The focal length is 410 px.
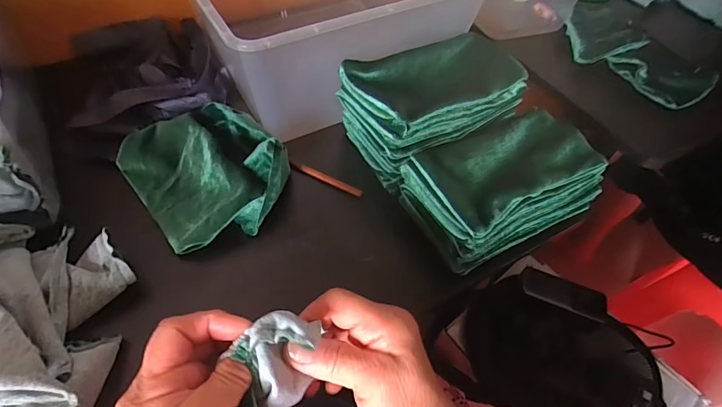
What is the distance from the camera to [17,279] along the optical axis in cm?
30.4

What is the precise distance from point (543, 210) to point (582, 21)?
14.99 inches

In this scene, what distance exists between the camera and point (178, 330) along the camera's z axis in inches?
9.16

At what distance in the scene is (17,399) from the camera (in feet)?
0.833

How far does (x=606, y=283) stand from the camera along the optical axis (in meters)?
1.398

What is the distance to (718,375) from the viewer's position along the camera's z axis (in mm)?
1141

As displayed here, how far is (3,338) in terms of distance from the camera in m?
0.267

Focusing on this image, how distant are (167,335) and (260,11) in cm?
50.9

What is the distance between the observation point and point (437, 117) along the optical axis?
379mm

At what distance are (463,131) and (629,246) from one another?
116.6cm

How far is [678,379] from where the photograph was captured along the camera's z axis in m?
0.593

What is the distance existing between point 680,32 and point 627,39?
5.32 inches

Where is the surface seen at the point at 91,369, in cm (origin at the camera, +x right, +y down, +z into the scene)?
(-18.7, 11.5, 28.2)

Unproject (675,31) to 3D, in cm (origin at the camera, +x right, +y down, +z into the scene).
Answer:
(46.2, -25.2, 59.8)

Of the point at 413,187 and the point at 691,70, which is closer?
the point at 413,187

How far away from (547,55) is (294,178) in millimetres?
450

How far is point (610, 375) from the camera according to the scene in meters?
0.560

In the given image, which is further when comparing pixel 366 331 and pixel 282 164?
pixel 282 164

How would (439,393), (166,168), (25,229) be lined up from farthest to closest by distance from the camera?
(166,168) → (25,229) → (439,393)

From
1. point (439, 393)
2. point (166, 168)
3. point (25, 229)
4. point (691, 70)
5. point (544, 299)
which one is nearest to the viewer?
point (439, 393)

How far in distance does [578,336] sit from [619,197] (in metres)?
0.506

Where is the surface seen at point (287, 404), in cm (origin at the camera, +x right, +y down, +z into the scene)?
(-4.4, 11.9, 24.1)
